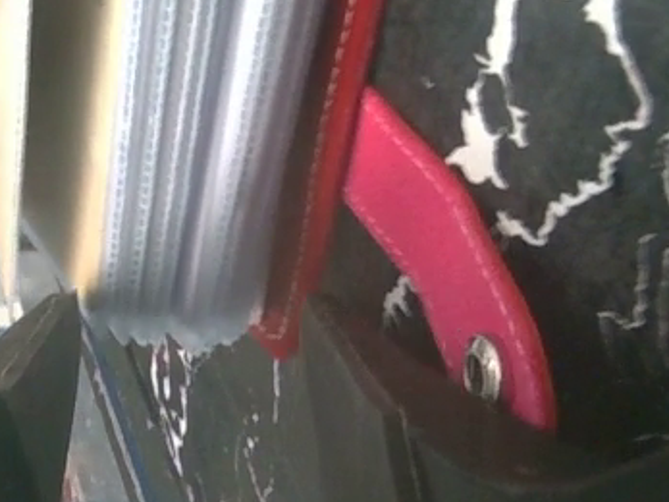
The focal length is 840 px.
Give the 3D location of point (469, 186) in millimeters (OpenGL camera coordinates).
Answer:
(17, 9, -113)

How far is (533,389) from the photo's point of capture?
0.104 m

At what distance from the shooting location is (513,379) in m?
0.106

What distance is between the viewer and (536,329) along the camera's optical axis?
10.8 cm

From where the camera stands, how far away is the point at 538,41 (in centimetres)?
9.4

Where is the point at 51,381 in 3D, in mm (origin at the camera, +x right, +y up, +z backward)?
(-40, -18, -113)

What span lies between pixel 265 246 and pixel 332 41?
0.120 ft

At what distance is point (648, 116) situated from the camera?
84 millimetres

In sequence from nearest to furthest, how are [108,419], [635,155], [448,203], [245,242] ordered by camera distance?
[635,155]
[448,203]
[245,242]
[108,419]

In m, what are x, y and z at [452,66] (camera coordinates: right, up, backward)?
(0.015, 0.024, -0.109)

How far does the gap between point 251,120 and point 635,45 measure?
5.6 cm

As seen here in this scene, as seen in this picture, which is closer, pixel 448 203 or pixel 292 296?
pixel 448 203

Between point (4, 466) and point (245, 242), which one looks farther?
point (245, 242)

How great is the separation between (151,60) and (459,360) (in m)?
0.059

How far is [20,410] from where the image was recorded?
0.321 ft

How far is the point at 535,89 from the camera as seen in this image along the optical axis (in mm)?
97

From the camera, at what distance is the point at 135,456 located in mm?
439

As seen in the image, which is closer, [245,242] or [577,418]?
[577,418]

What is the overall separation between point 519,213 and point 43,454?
0.221ft

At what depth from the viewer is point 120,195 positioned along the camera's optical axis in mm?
125

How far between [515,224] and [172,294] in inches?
2.33

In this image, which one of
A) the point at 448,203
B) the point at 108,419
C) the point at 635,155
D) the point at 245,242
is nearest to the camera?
the point at 635,155

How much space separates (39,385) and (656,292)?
0.074 metres
